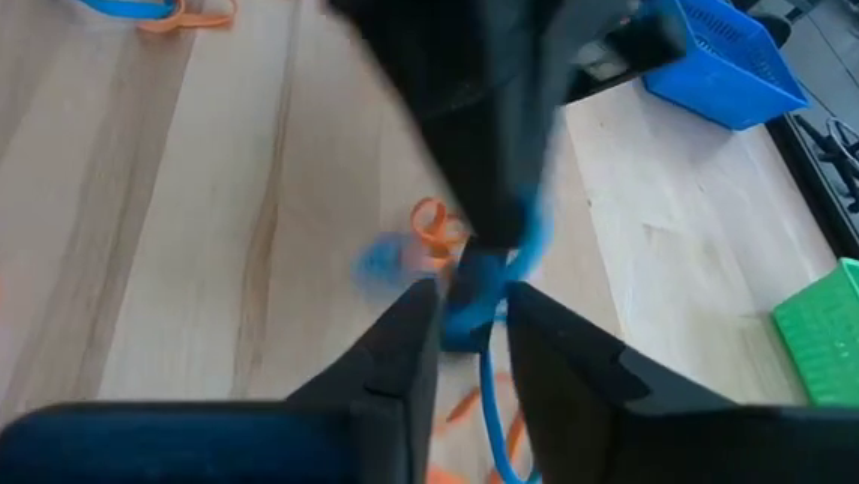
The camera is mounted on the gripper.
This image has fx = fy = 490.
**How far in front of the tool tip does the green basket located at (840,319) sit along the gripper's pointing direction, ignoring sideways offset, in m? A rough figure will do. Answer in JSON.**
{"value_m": 0.16}

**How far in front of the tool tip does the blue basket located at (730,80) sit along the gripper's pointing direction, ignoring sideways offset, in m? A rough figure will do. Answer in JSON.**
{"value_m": 0.32}

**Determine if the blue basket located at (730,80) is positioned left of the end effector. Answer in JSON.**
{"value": false}

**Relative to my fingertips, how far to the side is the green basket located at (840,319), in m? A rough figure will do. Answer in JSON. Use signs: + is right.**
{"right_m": 0.24}

